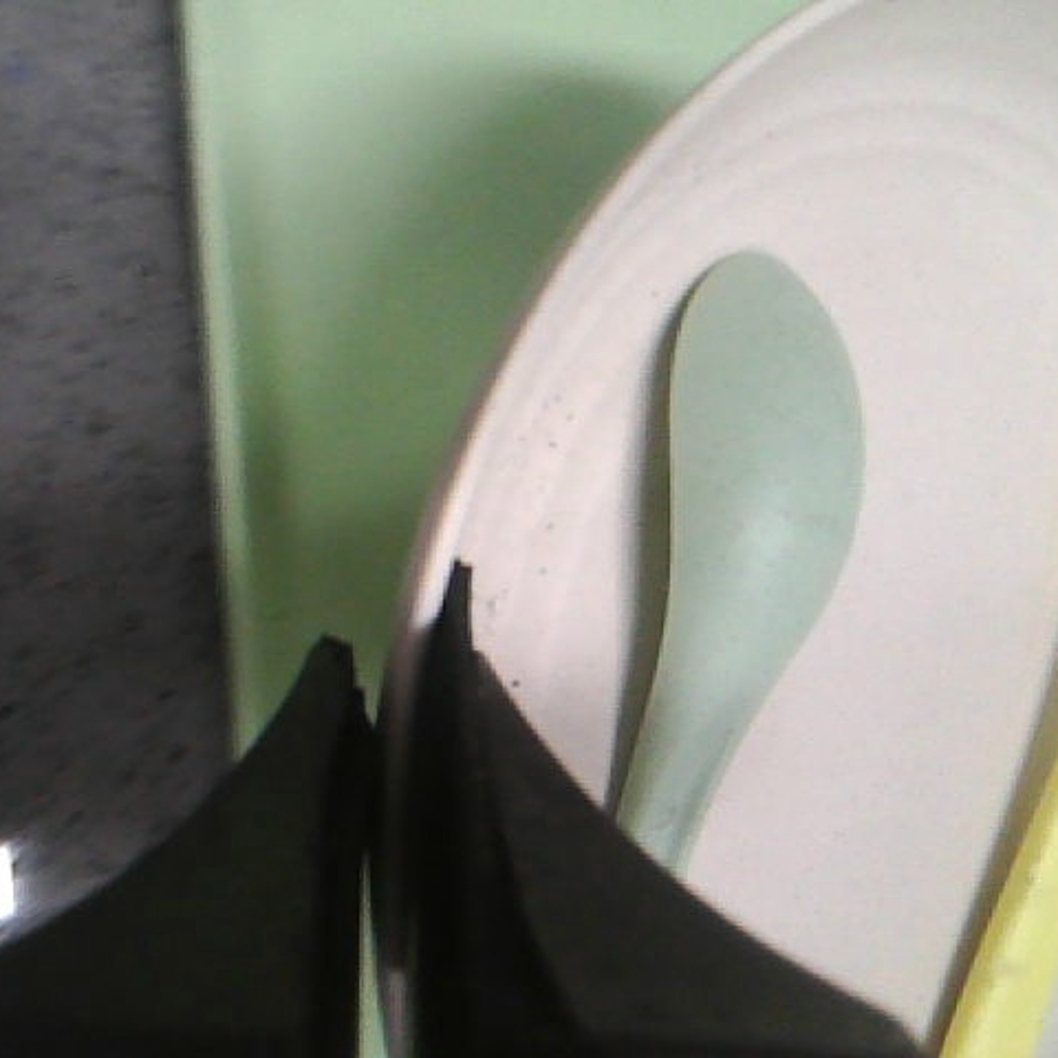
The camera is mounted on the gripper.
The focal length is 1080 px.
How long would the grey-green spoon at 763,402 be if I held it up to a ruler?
Around 7.8 centimeters
